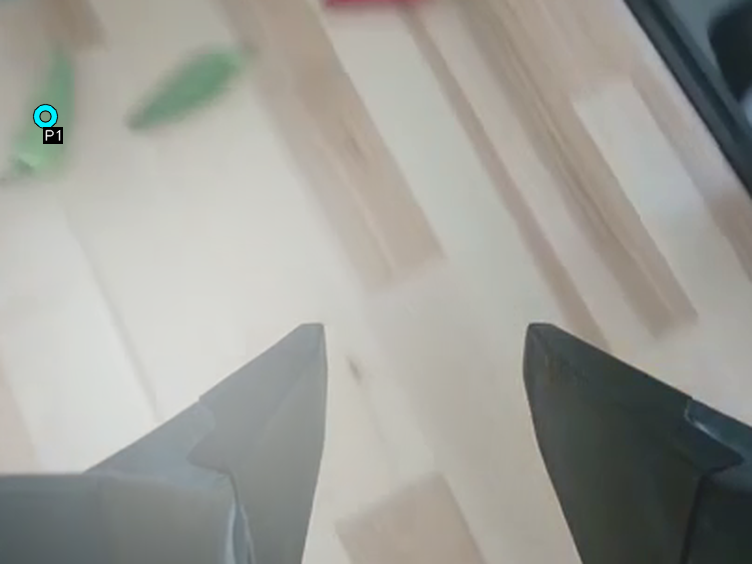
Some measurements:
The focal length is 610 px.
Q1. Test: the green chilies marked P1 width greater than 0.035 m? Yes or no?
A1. No.

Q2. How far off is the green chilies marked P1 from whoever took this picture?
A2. Approximately 0.243 m.

